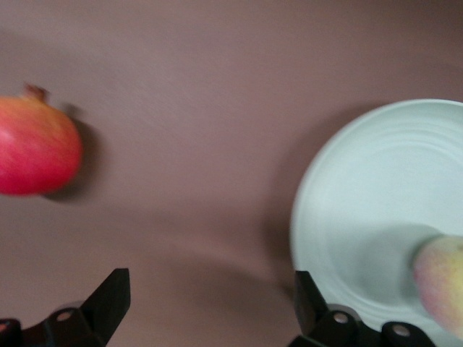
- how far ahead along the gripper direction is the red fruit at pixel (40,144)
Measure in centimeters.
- Roughly 5.0 cm.
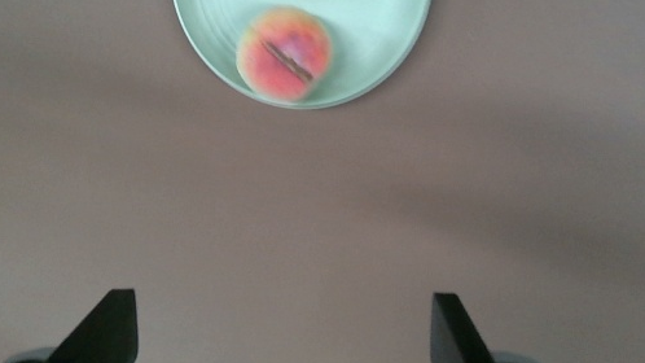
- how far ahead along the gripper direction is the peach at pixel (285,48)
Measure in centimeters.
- Roughly 26.8 cm.
